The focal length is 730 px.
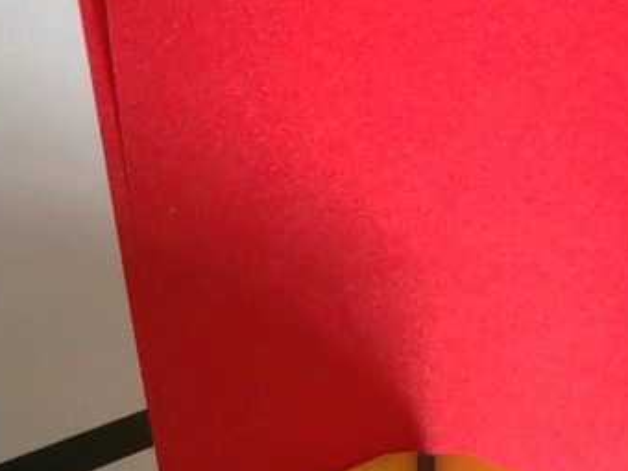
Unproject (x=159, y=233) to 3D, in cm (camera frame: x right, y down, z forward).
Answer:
(-1.4, 0.0, 6.9)

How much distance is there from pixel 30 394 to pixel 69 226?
0.048 ft

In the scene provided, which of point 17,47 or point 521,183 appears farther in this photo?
point 521,183

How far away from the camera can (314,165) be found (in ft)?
0.248

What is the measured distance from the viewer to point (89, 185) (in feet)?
0.218

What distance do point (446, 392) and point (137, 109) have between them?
49 millimetres

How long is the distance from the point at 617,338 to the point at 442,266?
0.037 metres

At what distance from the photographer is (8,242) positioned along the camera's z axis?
64 millimetres

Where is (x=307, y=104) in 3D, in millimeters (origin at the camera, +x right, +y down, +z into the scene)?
(-1, -13, 74)

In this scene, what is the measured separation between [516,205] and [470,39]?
0.022m

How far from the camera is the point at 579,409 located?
4.02 inches

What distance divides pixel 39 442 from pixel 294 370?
0.024 m

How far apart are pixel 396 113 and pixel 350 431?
0.117ft

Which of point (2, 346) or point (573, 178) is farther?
point (573, 178)

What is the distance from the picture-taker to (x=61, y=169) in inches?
2.56

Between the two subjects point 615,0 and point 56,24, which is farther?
point 615,0

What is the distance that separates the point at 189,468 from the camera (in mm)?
74

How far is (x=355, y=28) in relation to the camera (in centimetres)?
7.6

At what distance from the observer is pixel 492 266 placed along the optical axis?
3.53 inches

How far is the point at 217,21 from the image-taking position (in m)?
0.069

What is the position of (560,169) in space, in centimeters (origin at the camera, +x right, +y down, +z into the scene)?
(3.2, -0.9, 9.3)
